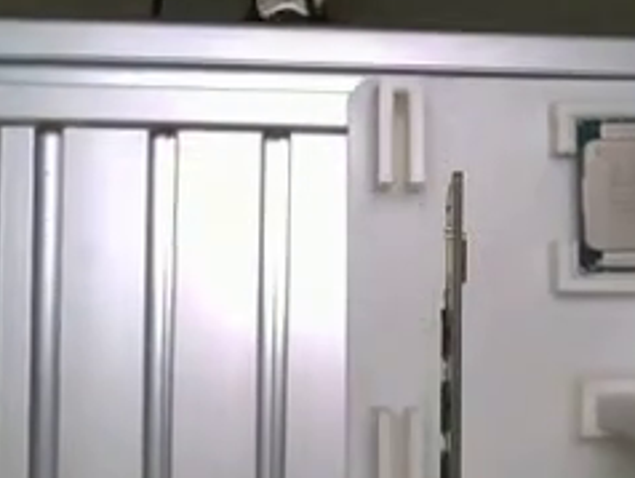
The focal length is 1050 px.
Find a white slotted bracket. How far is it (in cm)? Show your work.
Pixel: (404, 169)
Edge pixels: (400, 81), (400, 188)
Size in the image = 188 - 81 = 107 px
True size ≈ 3.5 cm
Distance from the camera = focal length * true size / size in the image = 1050 * 3.5 / 107 = 34.3 cm
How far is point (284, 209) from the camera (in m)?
0.371
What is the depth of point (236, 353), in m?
0.370
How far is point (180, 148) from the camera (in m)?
0.370
